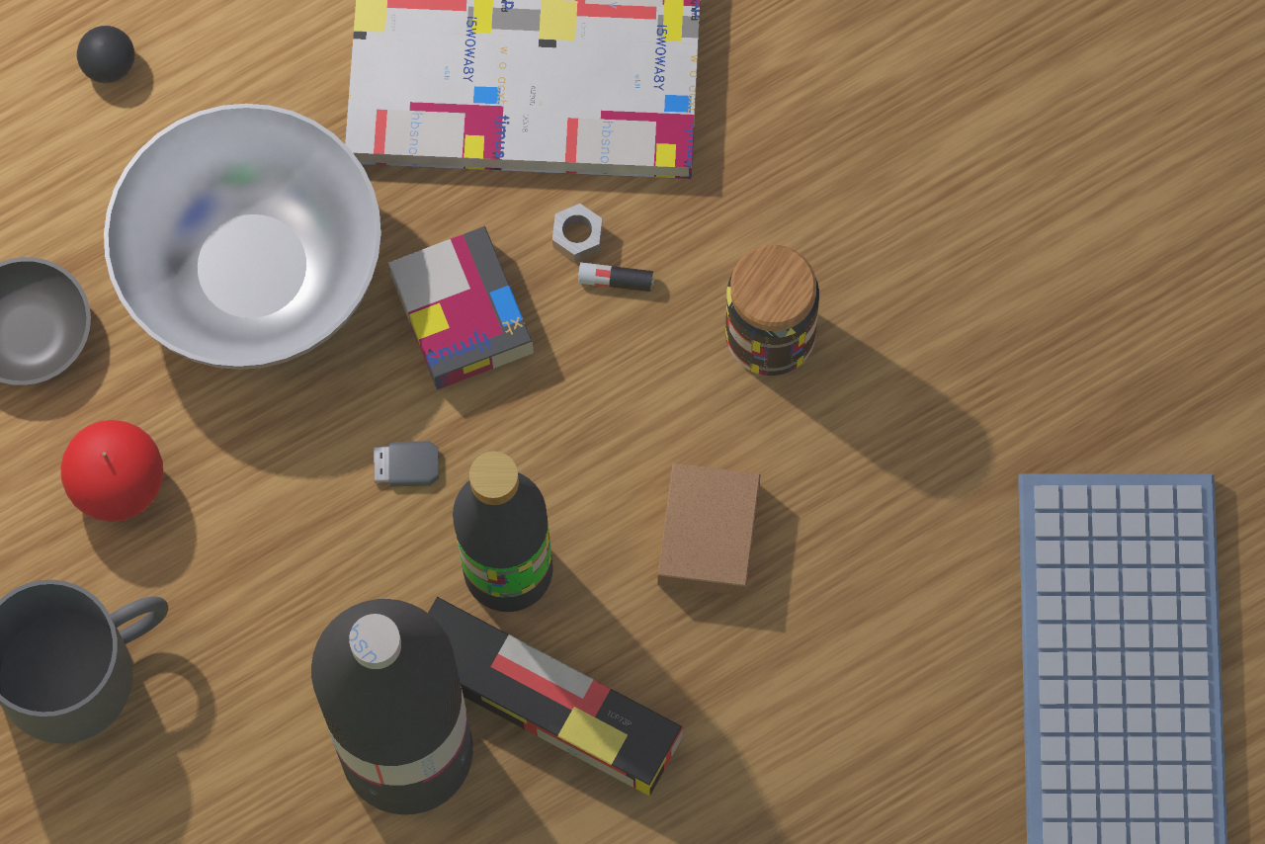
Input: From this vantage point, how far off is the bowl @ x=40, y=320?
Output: Depth: 9.7 feet.
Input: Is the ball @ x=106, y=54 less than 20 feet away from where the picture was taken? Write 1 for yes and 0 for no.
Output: 1
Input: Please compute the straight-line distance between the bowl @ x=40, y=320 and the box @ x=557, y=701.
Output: Straight line: 1.5 feet.
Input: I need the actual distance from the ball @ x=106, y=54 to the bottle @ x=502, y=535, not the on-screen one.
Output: approx 1.6 feet
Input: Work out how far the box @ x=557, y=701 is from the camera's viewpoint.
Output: It's 9.4 feet away.
